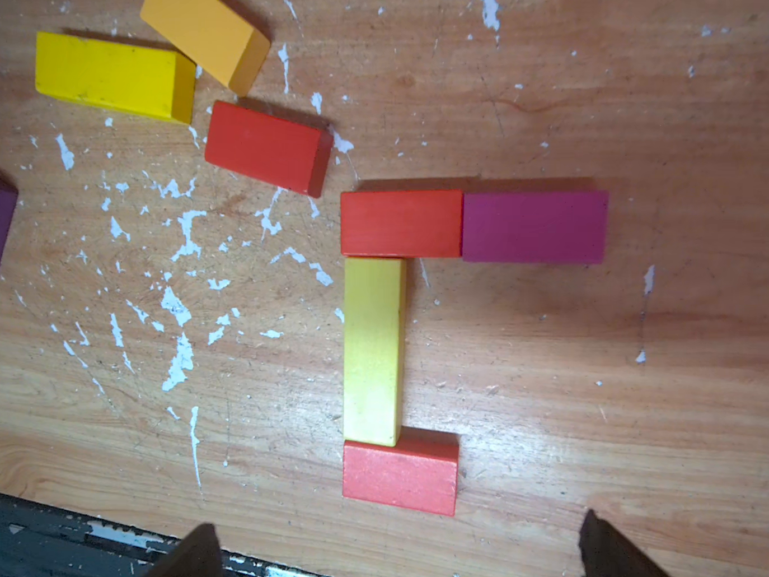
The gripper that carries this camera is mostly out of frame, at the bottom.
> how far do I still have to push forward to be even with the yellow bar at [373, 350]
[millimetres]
102 millimetres
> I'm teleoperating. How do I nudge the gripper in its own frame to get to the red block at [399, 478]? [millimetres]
left 3 millimetres, down 63 millimetres, forward 79 millimetres
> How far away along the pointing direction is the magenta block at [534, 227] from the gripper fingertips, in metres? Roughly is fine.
0.10 metres
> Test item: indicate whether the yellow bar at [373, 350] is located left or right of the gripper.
left
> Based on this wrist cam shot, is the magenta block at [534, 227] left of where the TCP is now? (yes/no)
no
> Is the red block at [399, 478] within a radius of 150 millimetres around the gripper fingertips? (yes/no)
yes
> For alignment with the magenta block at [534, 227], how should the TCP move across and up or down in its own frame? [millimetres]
right 56 millimetres, up 51 millimetres
